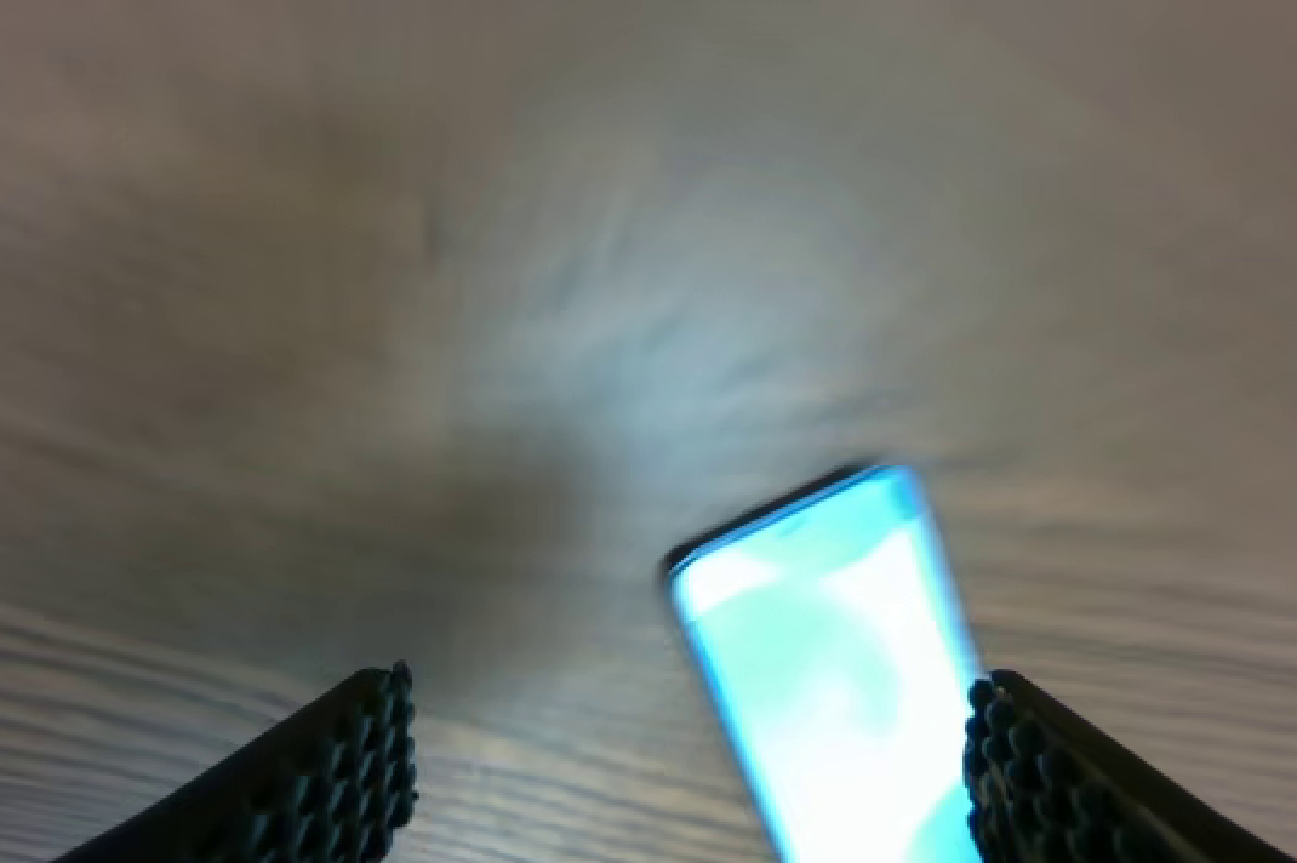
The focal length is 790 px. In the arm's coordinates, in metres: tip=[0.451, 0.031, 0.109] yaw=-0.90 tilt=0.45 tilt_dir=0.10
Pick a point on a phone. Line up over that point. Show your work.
Phone: pixel (842, 692)
Spot straight below the gripper: (548, 528)
Offset right in the picture ~ 0.082 m
Offset up in the picture ~ -0.049 m
Picture right, in the arm's axes = (cos(yaw), sin(yaw)) = (cos(-0.90), sin(-0.90)) = (0.622, -0.783)
Picture up, in the arm's axes = (-sin(yaw), cos(yaw)) = (0.783, 0.622)
Move = offset right * picture right + offset up * picture up = 0.082 * (0.622, -0.783) + (-0.049) * (0.783, 0.622) = (0.013, -0.095) m
Target = tip + move = (0.451, 0.031) + (0.013, -0.095) = (0.464, -0.064) m
Length of the move = sqrt(0.013**2 + (-0.095)**2) = 0.096 m
Lined up already (within 0.02 m)? 0.096 >= 0.02, so no
